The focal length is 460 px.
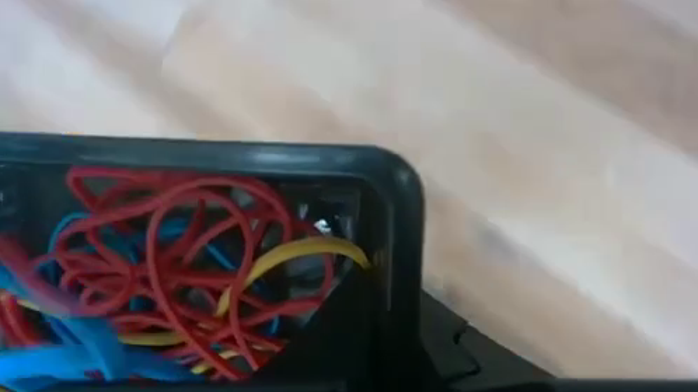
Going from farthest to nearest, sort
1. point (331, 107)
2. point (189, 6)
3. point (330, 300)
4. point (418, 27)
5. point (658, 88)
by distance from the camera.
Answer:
point (189, 6) → point (331, 107) → point (418, 27) → point (658, 88) → point (330, 300)

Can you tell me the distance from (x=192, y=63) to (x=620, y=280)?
0.311 m

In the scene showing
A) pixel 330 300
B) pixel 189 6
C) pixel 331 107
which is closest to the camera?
pixel 330 300

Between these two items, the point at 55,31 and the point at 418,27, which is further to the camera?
the point at 55,31

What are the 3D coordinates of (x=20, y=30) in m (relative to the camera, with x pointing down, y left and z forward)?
(-0.147, 0.291, 0.391)

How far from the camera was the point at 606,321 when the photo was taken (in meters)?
0.257

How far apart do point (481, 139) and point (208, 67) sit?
0.198 m

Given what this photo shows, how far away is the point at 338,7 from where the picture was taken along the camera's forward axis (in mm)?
286

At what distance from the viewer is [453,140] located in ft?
0.894

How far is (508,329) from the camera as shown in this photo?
10.90 inches

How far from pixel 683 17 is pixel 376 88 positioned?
15.8 cm

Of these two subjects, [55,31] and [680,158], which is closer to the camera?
[680,158]

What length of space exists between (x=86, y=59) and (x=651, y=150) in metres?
0.405

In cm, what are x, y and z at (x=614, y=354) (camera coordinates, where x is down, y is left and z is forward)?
(9.0, -15.0, 25.8)

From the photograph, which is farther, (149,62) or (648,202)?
(149,62)

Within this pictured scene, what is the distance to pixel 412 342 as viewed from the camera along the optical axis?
0.072 meters

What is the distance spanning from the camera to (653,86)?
0.766ft

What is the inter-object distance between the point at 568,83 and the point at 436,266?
5.05 inches

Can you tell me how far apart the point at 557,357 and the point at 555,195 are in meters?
0.098

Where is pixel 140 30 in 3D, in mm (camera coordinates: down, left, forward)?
(-127, 160, 344)

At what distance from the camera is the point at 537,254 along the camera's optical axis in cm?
26.5

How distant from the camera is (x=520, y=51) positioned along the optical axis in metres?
0.253

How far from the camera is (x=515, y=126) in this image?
0.259 meters
